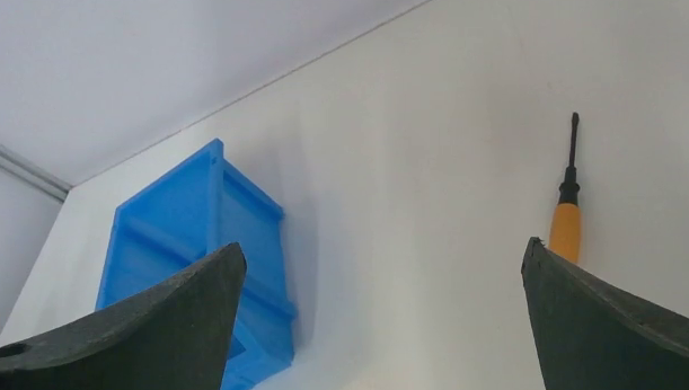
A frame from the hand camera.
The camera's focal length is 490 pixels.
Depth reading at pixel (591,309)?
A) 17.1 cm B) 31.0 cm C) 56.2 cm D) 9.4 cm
D)
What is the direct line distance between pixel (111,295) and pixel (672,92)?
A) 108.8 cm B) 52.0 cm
B)
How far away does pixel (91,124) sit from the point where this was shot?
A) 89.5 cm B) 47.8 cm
A)
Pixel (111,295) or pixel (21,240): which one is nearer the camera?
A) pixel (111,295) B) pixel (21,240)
A)
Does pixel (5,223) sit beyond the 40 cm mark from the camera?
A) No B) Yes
B)
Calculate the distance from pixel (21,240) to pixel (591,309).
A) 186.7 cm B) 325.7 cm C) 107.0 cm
C)
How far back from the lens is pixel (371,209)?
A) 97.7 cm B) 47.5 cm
B)
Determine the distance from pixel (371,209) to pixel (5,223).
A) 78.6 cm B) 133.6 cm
A)
